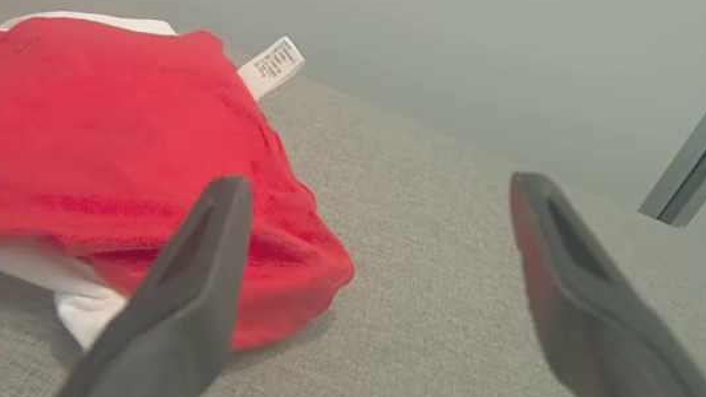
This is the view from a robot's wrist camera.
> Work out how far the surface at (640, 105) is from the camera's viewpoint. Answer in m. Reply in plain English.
The distance between the lens and the surface at (640, 105) is 0.72 meters.
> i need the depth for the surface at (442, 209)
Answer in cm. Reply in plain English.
Along the camera's viewing axis, the surface at (442, 209) is 37 centimeters out.
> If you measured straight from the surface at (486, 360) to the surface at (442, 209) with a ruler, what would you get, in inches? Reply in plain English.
The surface at (486, 360) and the surface at (442, 209) are 4 inches apart.
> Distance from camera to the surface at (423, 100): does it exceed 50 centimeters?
yes
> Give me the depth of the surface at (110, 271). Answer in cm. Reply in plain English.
Along the camera's viewing axis, the surface at (110, 271) is 21 centimeters out.
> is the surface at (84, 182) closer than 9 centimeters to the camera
no
